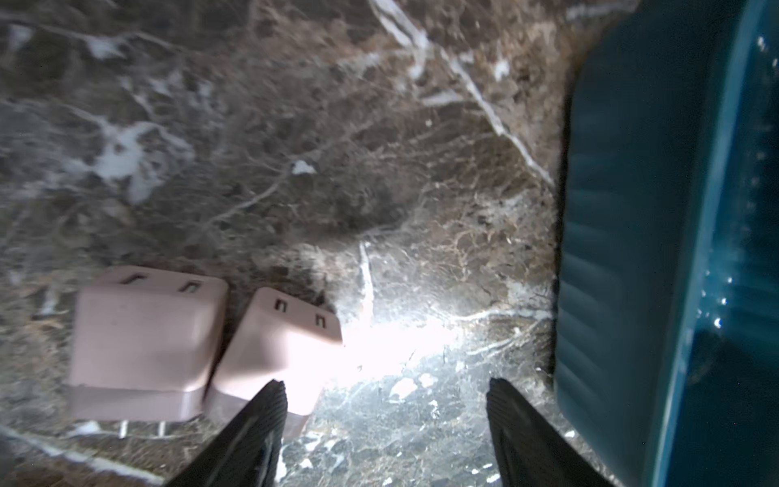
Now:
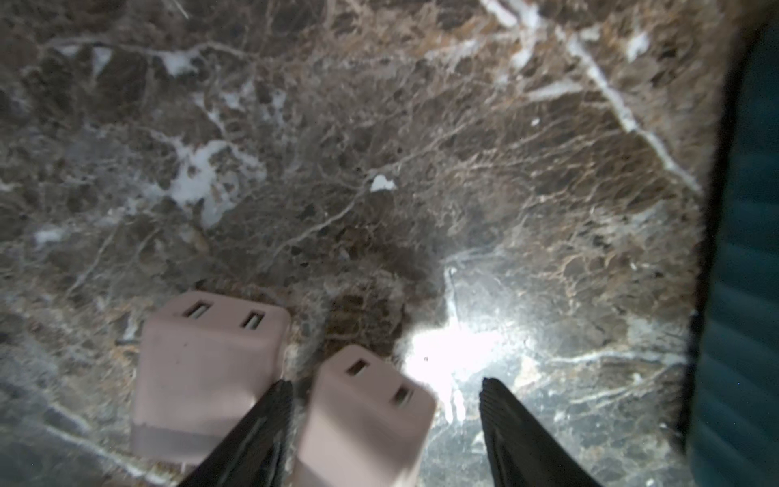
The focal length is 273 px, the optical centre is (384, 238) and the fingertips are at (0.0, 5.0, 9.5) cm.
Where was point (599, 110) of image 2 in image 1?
[477, 116]
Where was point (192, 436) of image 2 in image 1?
[133, 392]
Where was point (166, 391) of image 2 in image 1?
[106, 351]
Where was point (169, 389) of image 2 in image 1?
[109, 350]
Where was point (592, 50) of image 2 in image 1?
[469, 70]
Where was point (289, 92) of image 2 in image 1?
[216, 83]
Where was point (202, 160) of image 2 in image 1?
[129, 139]
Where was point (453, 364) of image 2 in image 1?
[371, 325]
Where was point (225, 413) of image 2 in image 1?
[167, 369]
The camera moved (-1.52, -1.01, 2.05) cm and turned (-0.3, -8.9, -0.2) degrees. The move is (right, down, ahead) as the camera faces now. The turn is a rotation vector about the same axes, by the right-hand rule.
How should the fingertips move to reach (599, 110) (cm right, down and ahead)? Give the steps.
Match in image 1: (477, 116)
Lens distortion: small
With the camera's turn undone = (477, 116) rotated by (0.3, 8.9, 0.2) degrees = (528, 106)
Disparity in x = 528 - 599 = -71 px
Pixels from centre = 528 - 384 = 144 px
Depth = (focal length * move right - pixels from centre * move ahead) / disparity = (273 * (-1.52) - 144 * 2.05) / (-71) = (-414.96 - 295.2) / (-71) = -710.16 / (-71) = 10.0 cm
Right of the camera ~ 7.9 cm
Down from the camera ~ -4.4 cm
From the fingertips = (right, down, depth) - fingertips = (7.9, -4.4, 10.0) - (0.0, 5.0, 9.5) = (7.9, -9.4, 0.5) cm
Would the fingertips close on that exact spot? no
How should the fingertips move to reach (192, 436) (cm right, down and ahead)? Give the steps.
Match in image 1: (133, 392)
Lens distortion: small
With the camera's turn undone = (133, 392) rotated by (0.3, 8.9, 0.2) degrees = (202, 372)
Disparity in y = 372 - 436 = -64 px
Pixels from centre = 372 - 238 = 134 px
Depth = (focal length * move down - pixels from centre * move ahead) / disparity = (273 * (-1.01) - 134 * 2.05) / (-64) = (-275.73 - 274.7) / (-64) = -550.43 / (-64) = 8.6 cm
Right of the camera ~ -6.1 cm
Down from the camera ~ 5.9 cm
From the fingertips = (right, down, depth) - fingertips = (-6.1, 5.9, 8.6) - (0.0, 5.0, 9.5) = (-6.1, 0.9, -0.9) cm
Would the fingertips close on that exact spot? no
